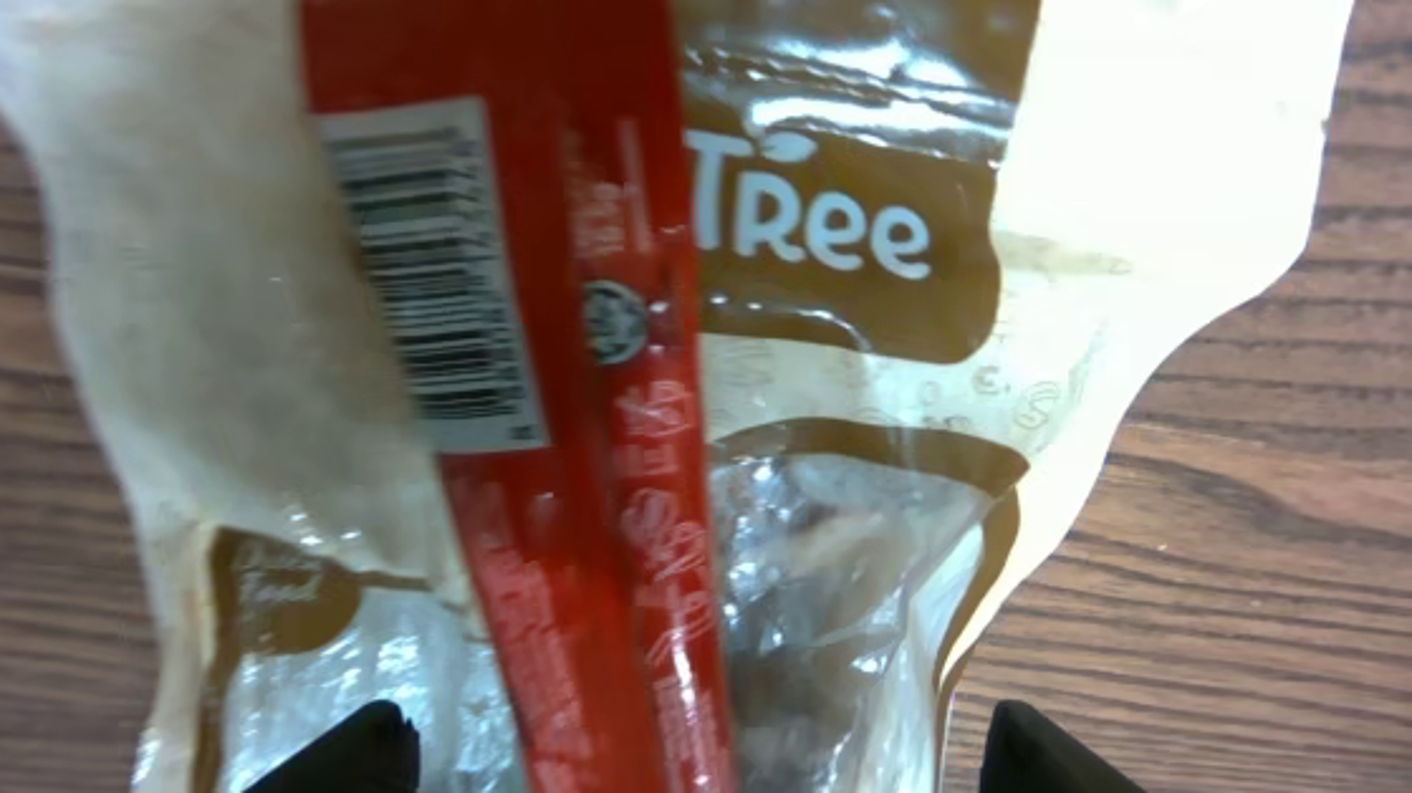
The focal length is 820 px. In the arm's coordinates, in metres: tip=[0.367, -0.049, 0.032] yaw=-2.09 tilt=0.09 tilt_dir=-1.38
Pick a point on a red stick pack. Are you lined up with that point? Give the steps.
Red stick pack: pixel (496, 102)
Where the gripper would land: (679, 747)
Gap right in the image: about -0.015 m
Gap up in the image: about 0.069 m
Image right, in the arm's axes = (cos(yaw), sin(yaw)) = (cos(-2.09), sin(-2.09)) = (-0.496, -0.868)
Image up, in the arm's axes = (-sin(yaw), cos(yaw)) = (0.868, -0.496)
Move = gap right * image right + gap up * image up = -0.015 * (-0.496, -0.868) + 0.069 * (0.868, -0.496) = (0.067, -0.021) m
New position = tip + move = (0.367, -0.049) + (0.067, -0.021) = (0.434, -0.070) m
Distance to move = sqrt(0.067^2 + (-0.021)^2) = 0.070 m
Lined up (within 0.02 m)? 0.070 >= 0.02, so no
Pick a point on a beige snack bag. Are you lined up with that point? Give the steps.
Beige snack bag: pixel (1006, 175)
Where the gripper would land: (679, 747)
Gap right in the image: about 0.038 m
Gap up in the image: about 0.062 m
Image right, in the arm's axes = (cos(yaw), sin(yaw)) = (cos(-2.09), sin(-2.09)) = (-0.496, -0.868)
Image up, in the arm's axes = (-sin(yaw), cos(yaw)) = (0.868, -0.496)
Move = gap right * image right + gap up * image up = 0.038 * (-0.496, -0.868) + 0.062 * (0.868, -0.496) = (0.035, -0.064) m
New position = tip + move = (0.367, -0.049) + (0.035, -0.064) = (0.402, -0.113) m
Distance to move = sqrt(0.035^2 + (-0.064)^2) = 0.073 m
Lined up (within 0.02 m)? 0.073 >= 0.02, so no
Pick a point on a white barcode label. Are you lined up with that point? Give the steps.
White barcode label: pixel (412, 155)
Where the gripper would land: (679, 747)
Gap right in the image: about -0.023 m
Gap up in the image: about 0.064 m
Image right, in the arm's axes = (cos(yaw), sin(yaw)) = (cos(-2.09), sin(-2.09)) = (-0.496, -0.868)
Image up, in the arm's axes = (-sin(yaw), cos(yaw)) = (0.868, -0.496)
Move = gap right * image right + gap up * image up = -0.023 * (-0.496, -0.868) + 0.064 * (0.868, -0.496) = (0.067, -0.012) m
New position = tip + move = (0.367, -0.049) + (0.067, -0.012) = (0.434, -0.061) m
Distance to move = sqrt(0.067^2 + (-0.012)^2) = 0.068 m
Lined up (within 0.02 m)? 0.068 >= 0.02, so no
